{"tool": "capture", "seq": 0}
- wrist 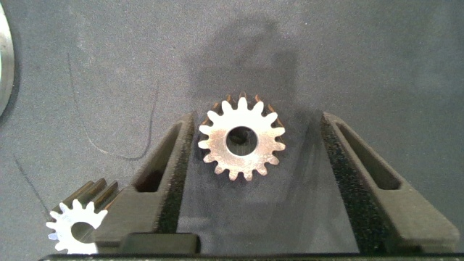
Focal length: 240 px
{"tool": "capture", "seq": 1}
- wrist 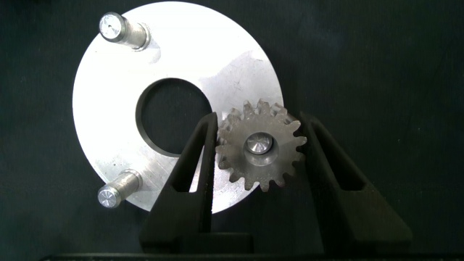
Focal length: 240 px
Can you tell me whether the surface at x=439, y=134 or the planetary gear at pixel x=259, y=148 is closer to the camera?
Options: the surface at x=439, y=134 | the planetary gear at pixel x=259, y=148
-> the planetary gear at pixel x=259, y=148
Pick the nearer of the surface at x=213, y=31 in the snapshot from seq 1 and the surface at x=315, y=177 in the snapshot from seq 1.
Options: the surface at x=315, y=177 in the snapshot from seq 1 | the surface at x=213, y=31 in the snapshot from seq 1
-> the surface at x=315, y=177 in the snapshot from seq 1
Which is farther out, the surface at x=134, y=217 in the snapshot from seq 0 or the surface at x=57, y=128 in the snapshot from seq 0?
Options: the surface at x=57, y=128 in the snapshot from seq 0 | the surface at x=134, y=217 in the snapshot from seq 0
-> the surface at x=57, y=128 in the snapshot from seq 0
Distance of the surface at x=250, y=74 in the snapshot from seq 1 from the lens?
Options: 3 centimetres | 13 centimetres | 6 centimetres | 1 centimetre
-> 13 centimetres
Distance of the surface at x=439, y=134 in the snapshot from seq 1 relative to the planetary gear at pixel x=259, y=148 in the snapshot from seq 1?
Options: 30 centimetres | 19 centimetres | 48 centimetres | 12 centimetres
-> 12 centimetres
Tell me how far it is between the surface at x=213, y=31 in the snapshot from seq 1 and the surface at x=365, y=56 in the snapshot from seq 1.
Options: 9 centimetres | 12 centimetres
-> 9 centimetres
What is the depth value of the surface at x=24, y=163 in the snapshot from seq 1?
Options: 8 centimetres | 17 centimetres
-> 17 centimetres
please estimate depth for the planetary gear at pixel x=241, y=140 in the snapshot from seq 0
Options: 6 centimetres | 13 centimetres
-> 13 centimetres
